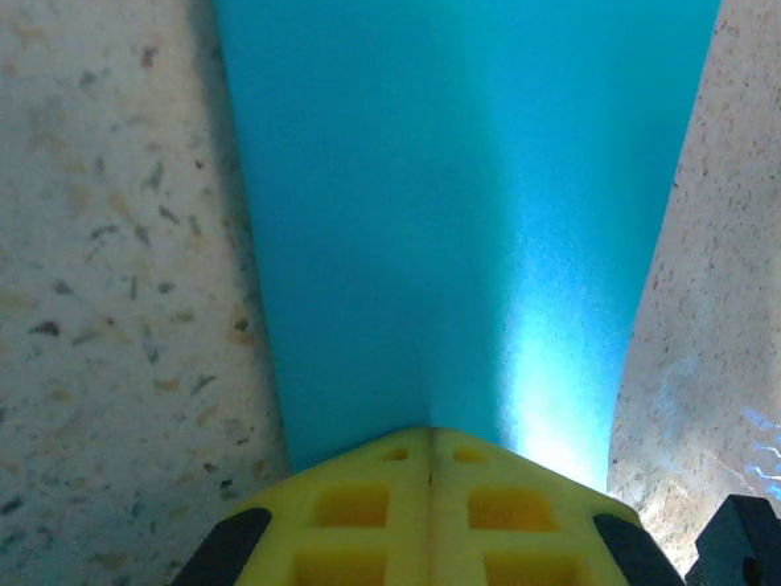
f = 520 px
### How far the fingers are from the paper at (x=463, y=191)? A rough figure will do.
around 5 cm

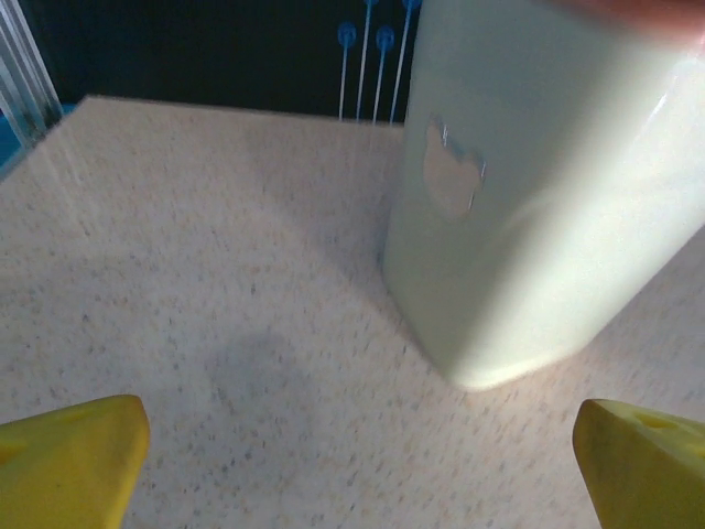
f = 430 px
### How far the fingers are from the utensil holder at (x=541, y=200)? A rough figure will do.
around 12 cm

